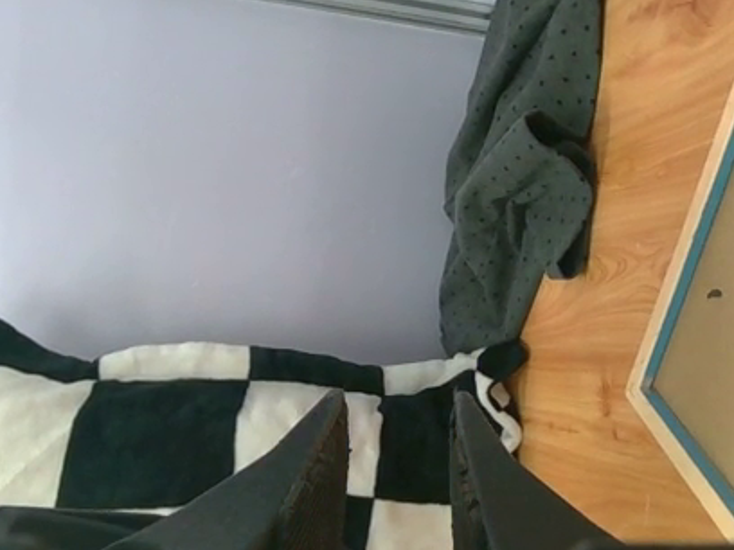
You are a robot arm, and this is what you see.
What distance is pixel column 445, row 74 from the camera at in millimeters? about 971mm
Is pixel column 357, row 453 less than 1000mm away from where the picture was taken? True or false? true
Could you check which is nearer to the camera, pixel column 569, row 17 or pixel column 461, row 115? pixel column 569, row 17
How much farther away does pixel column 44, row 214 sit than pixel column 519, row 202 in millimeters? about 187mm
